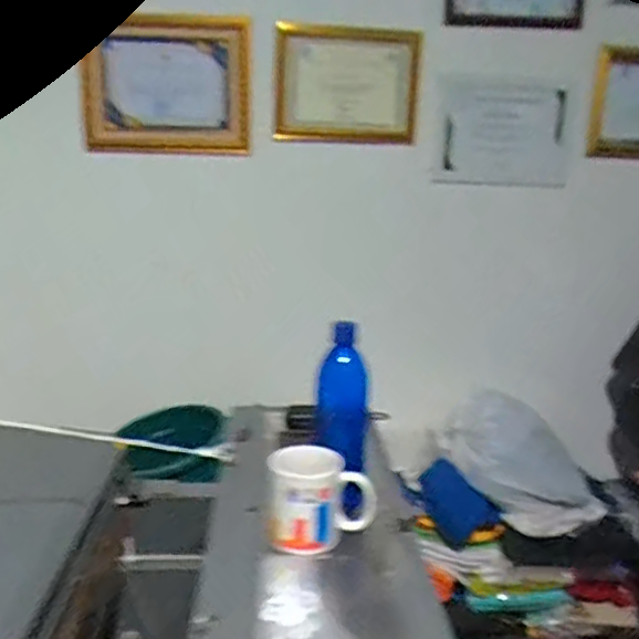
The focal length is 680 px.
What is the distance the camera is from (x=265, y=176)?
177.6 centimetres

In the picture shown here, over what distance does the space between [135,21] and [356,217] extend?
0.739m

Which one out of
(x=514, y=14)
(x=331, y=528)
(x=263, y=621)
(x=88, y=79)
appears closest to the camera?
(x=263, y=621)

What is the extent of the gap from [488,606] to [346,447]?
104.6cm

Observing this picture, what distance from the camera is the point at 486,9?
4.399 feet

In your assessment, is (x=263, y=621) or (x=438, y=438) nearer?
(x=263, y=621)

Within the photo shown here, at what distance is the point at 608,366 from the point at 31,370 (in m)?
1.512

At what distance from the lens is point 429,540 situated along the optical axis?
1604 mm

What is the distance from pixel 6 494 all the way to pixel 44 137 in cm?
84.4

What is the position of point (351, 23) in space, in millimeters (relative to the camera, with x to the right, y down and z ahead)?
(68, -639, 1466)

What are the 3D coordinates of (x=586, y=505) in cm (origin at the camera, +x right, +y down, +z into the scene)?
(65.9, 46.0, 167.6)

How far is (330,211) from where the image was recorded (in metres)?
1.835

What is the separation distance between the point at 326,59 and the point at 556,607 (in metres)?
1.436

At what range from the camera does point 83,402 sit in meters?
1.746

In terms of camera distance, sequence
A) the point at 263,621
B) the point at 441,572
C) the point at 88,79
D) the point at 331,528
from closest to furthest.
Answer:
the point at 263,621 < the point at 331,528 < the point at 88,79 < the point at 441,572

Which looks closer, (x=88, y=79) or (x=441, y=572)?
(x=88, y=79)

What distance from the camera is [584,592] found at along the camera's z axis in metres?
1.715

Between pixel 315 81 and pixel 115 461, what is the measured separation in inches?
36.35

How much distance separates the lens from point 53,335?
1.760m

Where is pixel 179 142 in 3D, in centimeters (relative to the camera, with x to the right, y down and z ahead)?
(-32.9, -41.7, 159.7)

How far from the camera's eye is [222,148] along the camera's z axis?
1.561 m

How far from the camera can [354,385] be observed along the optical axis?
81.8 centimetres

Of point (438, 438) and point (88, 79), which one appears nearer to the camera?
point (88, 79)
